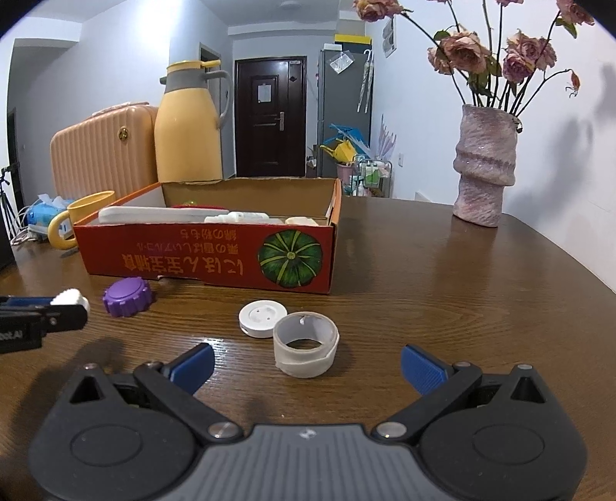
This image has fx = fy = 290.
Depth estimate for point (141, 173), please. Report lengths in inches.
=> ~18.8in
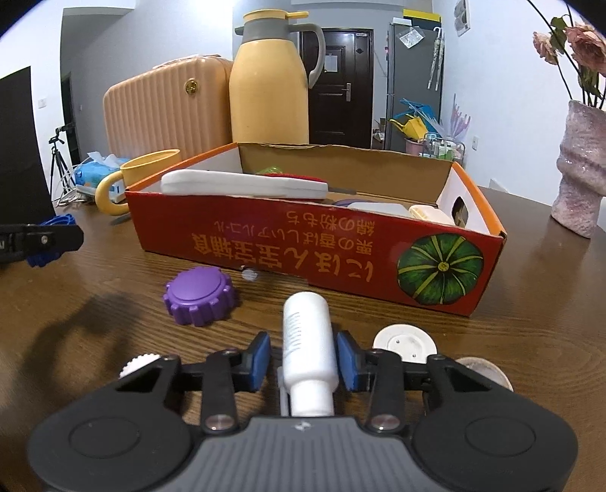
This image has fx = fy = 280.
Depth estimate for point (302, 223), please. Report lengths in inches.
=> ~7.3in
